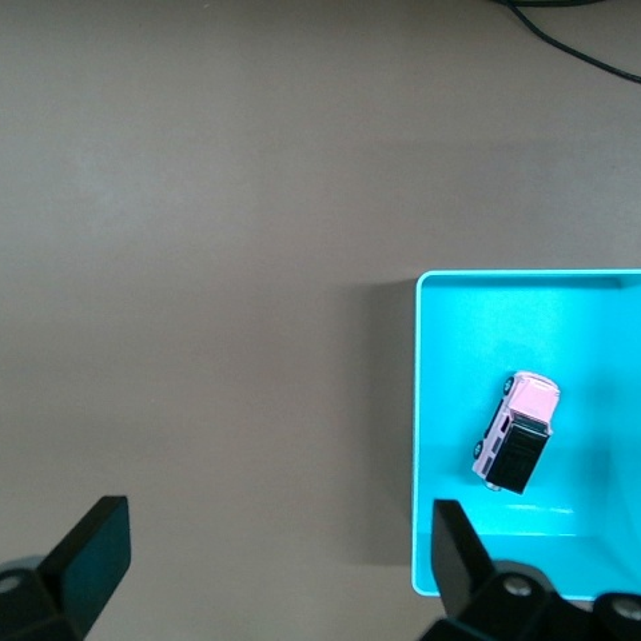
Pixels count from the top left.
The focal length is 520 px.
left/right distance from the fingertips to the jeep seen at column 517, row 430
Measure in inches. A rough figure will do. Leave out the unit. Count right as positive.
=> +8
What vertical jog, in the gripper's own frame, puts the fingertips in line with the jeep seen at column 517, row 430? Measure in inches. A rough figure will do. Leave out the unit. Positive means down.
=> +4
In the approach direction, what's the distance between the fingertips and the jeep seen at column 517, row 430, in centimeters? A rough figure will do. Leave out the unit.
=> 35
